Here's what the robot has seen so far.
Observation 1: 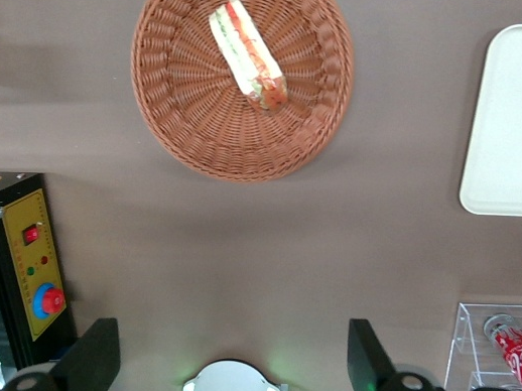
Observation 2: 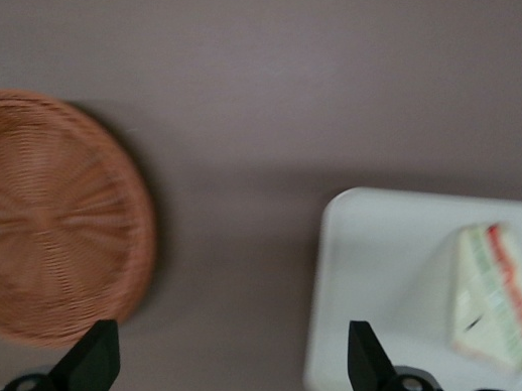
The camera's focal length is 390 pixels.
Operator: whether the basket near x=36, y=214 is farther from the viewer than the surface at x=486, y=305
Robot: Yes
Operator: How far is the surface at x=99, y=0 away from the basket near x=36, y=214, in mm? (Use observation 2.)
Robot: 258 mm
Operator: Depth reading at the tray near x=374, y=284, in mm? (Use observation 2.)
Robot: 446 mm
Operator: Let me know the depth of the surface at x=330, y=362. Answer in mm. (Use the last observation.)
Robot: 473 mm
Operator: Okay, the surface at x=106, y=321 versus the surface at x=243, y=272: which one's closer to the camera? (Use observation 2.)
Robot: The surface at x=106, y=321
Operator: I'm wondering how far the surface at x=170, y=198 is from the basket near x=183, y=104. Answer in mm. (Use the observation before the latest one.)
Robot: 155 mm
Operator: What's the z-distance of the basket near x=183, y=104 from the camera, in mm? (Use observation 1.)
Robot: 577 mm
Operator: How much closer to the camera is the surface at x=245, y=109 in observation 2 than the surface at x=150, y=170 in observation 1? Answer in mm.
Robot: 202 mm
